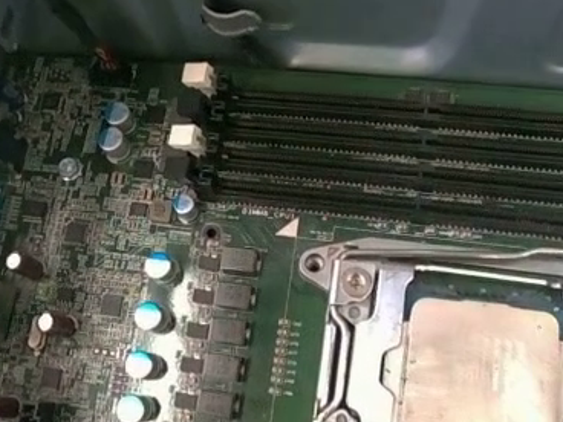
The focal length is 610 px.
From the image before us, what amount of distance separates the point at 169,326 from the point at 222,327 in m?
0.018

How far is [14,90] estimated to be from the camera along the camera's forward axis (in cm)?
20.3

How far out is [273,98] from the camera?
196mm

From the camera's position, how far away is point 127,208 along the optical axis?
191 mm

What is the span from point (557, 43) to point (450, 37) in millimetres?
29

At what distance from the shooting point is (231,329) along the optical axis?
0.561ft

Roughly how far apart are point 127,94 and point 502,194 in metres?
0.123

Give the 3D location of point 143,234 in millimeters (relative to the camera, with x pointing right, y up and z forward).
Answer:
(-43, -7, 188)

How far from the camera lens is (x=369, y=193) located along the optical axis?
7.27 inches

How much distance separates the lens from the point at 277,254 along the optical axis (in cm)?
18.2

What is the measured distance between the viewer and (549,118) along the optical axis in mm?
187

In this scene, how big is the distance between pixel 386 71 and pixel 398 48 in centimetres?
1.1

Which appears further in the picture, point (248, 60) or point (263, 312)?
point (248, 60)

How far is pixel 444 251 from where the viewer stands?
0.574 ft

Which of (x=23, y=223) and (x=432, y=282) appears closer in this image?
(x=432, y=282)

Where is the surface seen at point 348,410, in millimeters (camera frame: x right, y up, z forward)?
(18, -54, 163)
